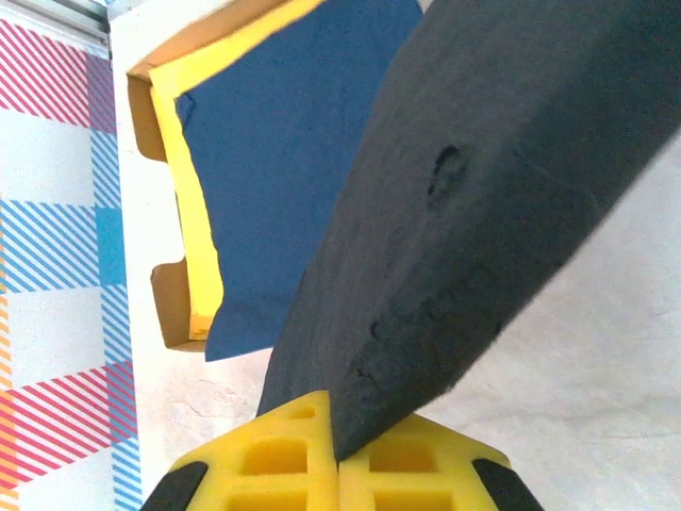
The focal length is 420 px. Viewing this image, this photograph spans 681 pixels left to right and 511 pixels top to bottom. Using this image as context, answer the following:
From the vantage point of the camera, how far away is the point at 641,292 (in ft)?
0.66

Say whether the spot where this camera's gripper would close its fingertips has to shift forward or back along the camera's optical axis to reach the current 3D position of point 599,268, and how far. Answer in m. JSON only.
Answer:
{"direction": "forward", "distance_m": 0.117}

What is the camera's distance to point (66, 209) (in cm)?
43.4

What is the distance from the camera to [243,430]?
7.2cm

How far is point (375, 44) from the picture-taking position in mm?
228

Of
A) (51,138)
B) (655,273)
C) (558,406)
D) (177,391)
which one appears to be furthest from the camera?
(51,138)

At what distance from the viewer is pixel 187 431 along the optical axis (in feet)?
1.21

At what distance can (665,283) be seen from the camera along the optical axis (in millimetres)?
197

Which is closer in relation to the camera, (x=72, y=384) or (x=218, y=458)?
(x=218, y=458)

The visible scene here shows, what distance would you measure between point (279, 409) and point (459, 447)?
0.03m

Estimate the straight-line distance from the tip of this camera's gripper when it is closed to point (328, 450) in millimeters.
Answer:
27

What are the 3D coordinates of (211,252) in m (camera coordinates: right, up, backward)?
(-0.091, 0.003, -0.308)

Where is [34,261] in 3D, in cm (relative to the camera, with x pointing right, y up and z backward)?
(-29.2, -0.4, -40.3)

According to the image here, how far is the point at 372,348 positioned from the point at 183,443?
0.37 meters

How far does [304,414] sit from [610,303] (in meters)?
0.19

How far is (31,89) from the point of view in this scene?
16.30 inches

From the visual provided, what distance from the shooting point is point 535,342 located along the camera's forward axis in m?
0.23

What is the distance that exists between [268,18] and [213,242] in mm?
154

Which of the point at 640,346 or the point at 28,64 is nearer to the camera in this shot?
the point at 640,346

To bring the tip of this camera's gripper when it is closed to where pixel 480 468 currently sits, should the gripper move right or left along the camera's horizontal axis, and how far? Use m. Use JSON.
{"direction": "right", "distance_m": 0.020}

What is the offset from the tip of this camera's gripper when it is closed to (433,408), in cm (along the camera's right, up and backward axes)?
(6.0, -5.8, -16.3)

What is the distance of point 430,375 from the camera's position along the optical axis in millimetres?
61

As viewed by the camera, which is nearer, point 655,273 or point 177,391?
point 655,273

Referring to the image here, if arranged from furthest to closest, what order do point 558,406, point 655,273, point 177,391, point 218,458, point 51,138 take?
point 51,138, point 177,391, point 558,406, point 655,273, point 218,458

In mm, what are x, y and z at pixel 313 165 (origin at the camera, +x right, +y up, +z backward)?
(-13, 56, -258)

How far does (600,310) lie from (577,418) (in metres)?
0.06

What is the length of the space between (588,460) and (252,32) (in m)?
0.32
